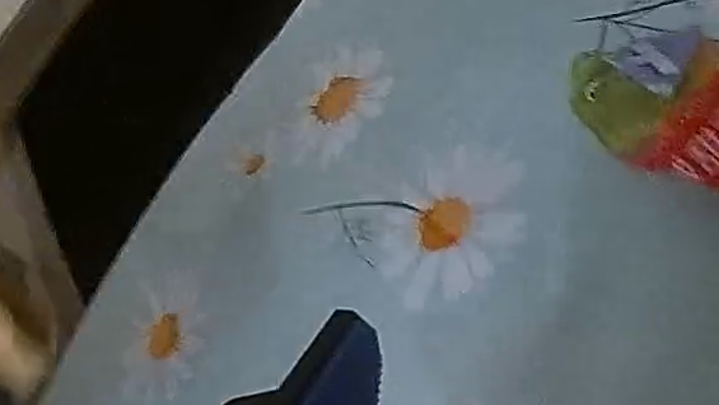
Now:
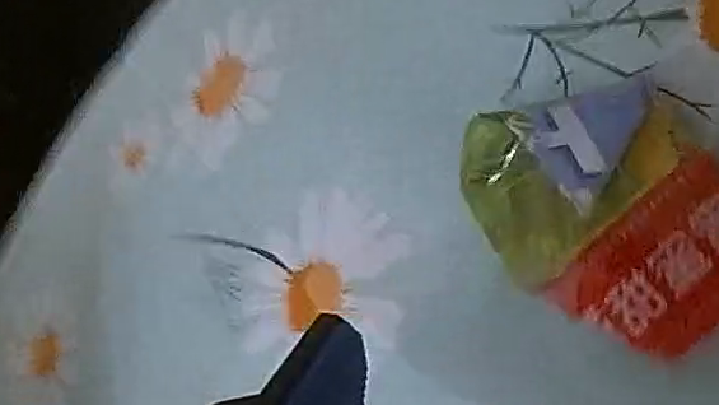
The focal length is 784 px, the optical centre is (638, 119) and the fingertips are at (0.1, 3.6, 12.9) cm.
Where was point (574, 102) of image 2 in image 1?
[648, 43]
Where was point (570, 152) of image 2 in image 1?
[652, 65]
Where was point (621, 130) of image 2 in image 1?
[684, 54]
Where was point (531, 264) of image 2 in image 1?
[628, 143]
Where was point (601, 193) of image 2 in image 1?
[676, 89]
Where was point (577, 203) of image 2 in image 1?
[660, 94]
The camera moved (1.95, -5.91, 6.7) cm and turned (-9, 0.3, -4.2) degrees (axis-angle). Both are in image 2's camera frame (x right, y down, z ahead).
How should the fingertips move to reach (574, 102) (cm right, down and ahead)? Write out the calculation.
Match in image 1: (648, 43)
Lens distortion: small
With the camera's turn undone = (648, 43) rotated by (9, -0.3, 4.2) degrees = (654, -83)
Parallax in y = -83 - 102 = -185 px
Pixels from centre = -83 - 119 = -202 px
Depth = (focal length * move down - pixels from centre * move ahead) / parallax = (784 * (-5.91) - (-202) * 6.7) / (-185) = (-4633.44 - (-1353.4)) / (-185) = -3280.04 / (-185) = 17.7 cm
Right of the camera = (x - centre x) * depth / focal length = (574 - 638) * 17.7 / 784 = -1.4 cm
Down from the camera = (y - centre y) * depth / focal length = (102 - 119) * 17.7 / 784 = -0.4 cm
Offset = (right, down, depth) - fingertips = (-1.4, -0.4, 17.7) - (0.1, 3.6, 12.9) = (-1.5, -4.0, 4.8) cm
Between the fingers? no
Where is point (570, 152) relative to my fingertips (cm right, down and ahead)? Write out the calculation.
Match in image 1: (652, 65)
Lens distortion: small
With the camera's turn undone = (652, 65) rotated by (9, -0.3, 4.2) degrees = (657, -60)
Parallax in y = -60 - 152 = -212 px
Pixels from centre = -60 - 119 = -179 px
Depth = (focal length * move down - pixels from centre * move ahead) / parallax = (784 * (-5.91) - (-179) * 6.7) / (-212) = (-4633.44 - (-1199.3)) / (-212) = -3434.14 / (-212) = 16.2 cm
Right of the camera = (x - centre x) * depth / focal length = (570 - 638) * 16.2 / 784 = -1.4 cm
Down from the camera = (y - centre y) * depth / focal length = (152 - 119) * 16.2 / 784 = 0.7 cm
Offset = (right, down, depth) - fingertips = (-1.4, 0.7, 16.2) - (0.1, 3.6, 12.9) = (-1.5, -2.9, 3.3) cm
Between the fingers? no
